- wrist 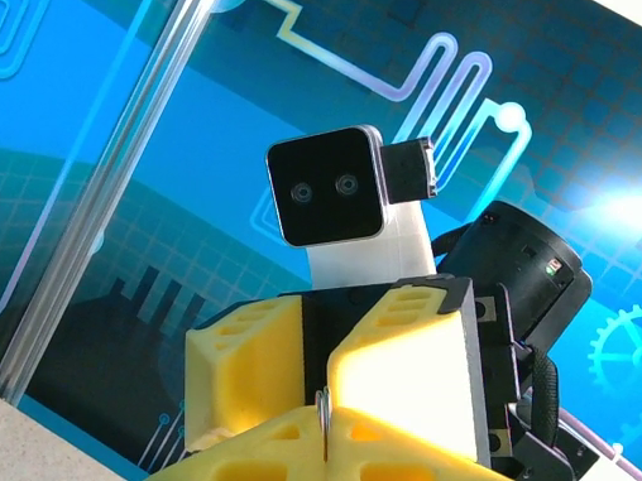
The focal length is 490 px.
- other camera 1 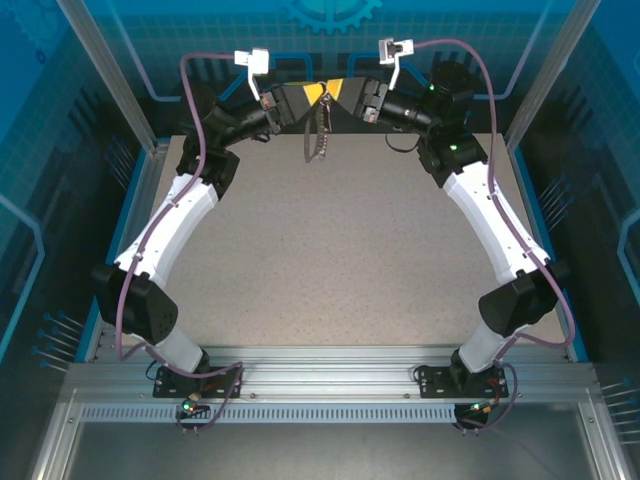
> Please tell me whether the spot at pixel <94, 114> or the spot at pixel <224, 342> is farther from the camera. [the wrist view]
The spot at pixel <94, 114>.
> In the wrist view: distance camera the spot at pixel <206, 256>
~75.3 cm.
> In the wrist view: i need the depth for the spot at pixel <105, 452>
~78.7 cm.
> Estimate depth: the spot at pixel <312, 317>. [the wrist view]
~17.7 cm.
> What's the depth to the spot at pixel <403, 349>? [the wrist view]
~10.9 cm.
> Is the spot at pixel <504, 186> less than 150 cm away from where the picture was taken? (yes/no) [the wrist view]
Yes.
